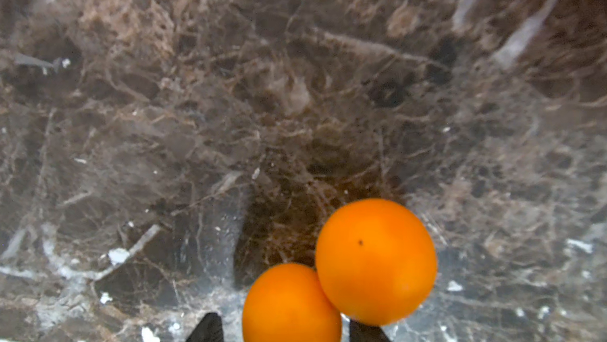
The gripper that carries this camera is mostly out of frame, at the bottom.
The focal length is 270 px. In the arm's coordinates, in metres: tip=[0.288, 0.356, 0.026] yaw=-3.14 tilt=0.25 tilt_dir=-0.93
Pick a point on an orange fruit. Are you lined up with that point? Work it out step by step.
Orange fruit: pixel (292, 321)
Going straight down, the gripper lands at: (288, 326)
Offset right in the picture ~ 0.003 m
Offset up in the picture ~ 0.013 m
Picture right, in the arm's axes = (cos(yaw), sin(yaw)) = (cos(-3.14), sin(-3.14)) = (-1.000, -0.002)
Picture up, in the arm's axes = (-sin(yaw), cos(yaw)) = (0.002, -1.000)
Move = offset right * picture right + offset up * picture up = 0.003 * (-1.000, -0.002) + 0.013 * (0.002, -1.000) = (-0.003, -0.013) m
New position = tip + move = (0.288, 0.356) + (-0.003, -0.013) = (0.285, 0.343) m
Distance to move = sqrt((-0.003)**2 + (-0.013)**2) = 0.013 m
Lined up (within 0.02 m)? 0.013 < 0.02, so yes
